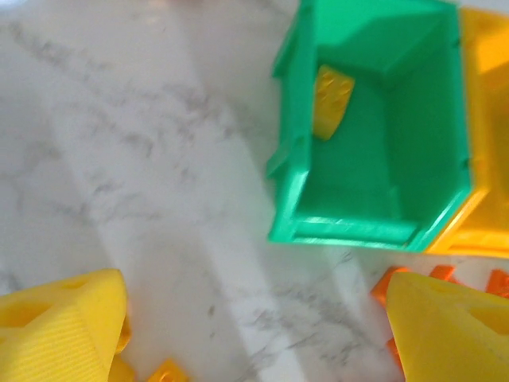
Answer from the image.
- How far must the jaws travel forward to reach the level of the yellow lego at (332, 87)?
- About 0.196m, forward only.
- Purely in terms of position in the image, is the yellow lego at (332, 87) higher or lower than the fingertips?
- In the image, the yellow lego at (332, 87) appears higher than the fingertips.
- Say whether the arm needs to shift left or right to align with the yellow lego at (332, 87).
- Right for the yellow lego at (332, 87).
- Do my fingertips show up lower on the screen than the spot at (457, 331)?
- No.
